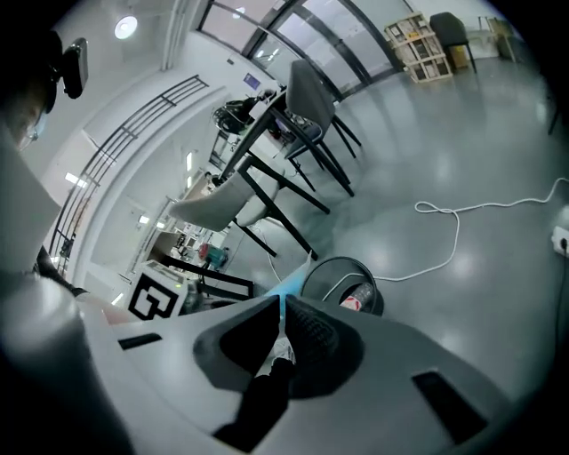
Judging from the image, how far is point 359,241 from the bin at 319,270 (inches)?
Answer: Roughly 13 inches
Let me know the depth of the bin at 319,270. (in inches)
Answer: Roughly 18 inches
Of point 348,176 and point 359,241, is the latter farther from the camera?
Answer: No
Tell me how far into the scene point 397,179 sits, measured from the camera. (in inches)
Answer: Roughly 24 inches
